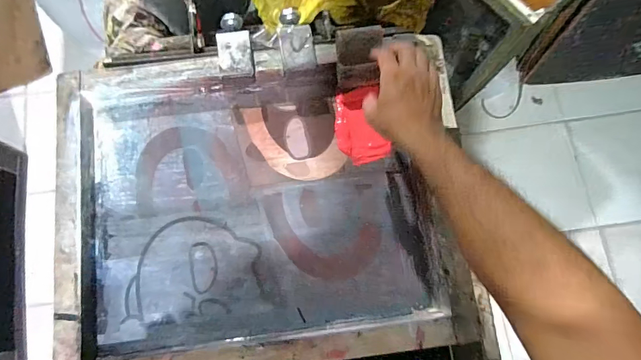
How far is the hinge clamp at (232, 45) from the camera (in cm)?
60.9
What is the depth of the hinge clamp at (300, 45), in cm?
61.9
